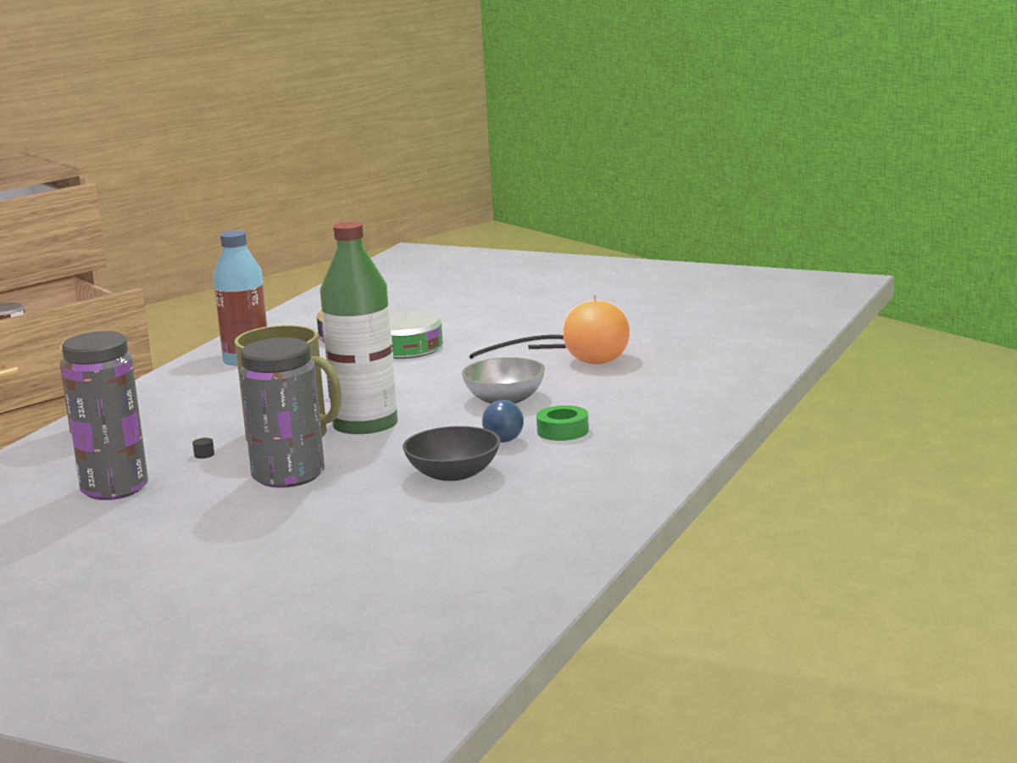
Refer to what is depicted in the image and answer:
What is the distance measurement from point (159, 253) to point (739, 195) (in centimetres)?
175.5

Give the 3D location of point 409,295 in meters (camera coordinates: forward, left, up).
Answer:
(2.311, 0.130, 0.113)

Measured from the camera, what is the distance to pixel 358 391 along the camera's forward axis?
5.938 feet

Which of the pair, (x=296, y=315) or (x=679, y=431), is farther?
(x=296, y=315)

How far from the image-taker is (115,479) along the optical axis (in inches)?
66.19

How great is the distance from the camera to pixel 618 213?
558.7 cm

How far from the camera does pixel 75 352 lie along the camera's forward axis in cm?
164.3

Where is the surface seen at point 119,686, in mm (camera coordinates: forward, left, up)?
(1336, 296, -232)

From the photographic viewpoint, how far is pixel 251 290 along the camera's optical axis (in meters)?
2.042

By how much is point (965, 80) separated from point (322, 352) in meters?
2.782

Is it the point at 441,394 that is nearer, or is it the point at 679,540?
the point at 441,394

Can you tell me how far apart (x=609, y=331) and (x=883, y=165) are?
9.556ft

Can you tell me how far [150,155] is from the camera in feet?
17.200

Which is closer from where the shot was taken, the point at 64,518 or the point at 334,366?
the point at 64,518

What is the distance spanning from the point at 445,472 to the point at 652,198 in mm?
3865

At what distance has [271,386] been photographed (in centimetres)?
165.8

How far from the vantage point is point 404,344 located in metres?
2.047
